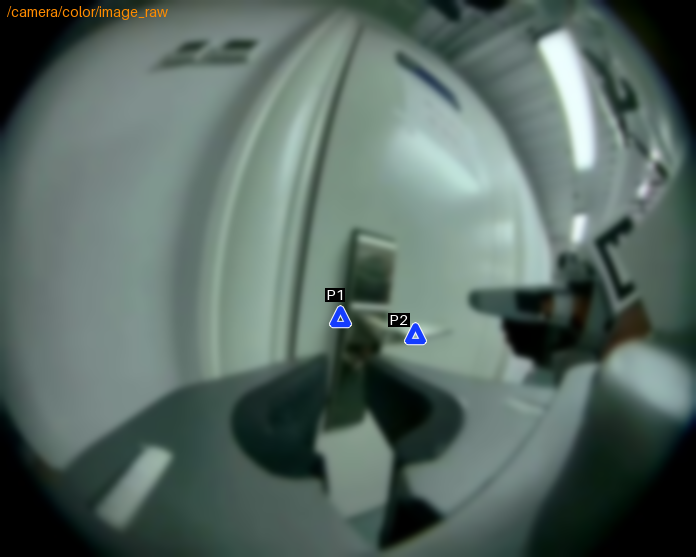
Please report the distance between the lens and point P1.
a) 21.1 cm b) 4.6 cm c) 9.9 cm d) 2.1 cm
a)
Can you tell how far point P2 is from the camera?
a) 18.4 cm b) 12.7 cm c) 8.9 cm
a)
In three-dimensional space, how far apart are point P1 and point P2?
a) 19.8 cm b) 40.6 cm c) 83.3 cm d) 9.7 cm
d)
